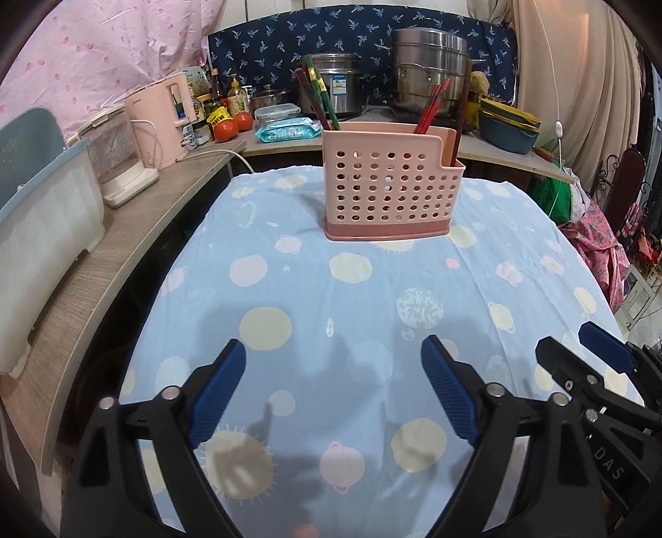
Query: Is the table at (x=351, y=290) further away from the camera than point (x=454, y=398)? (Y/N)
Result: Y
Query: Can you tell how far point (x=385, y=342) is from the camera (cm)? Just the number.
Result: 22.8
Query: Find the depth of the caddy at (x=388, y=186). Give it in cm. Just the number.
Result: 29.2
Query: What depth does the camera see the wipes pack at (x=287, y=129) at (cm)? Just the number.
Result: 61.8
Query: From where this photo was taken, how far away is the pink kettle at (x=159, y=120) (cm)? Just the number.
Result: 44.9
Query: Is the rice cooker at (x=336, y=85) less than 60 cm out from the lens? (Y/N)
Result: N
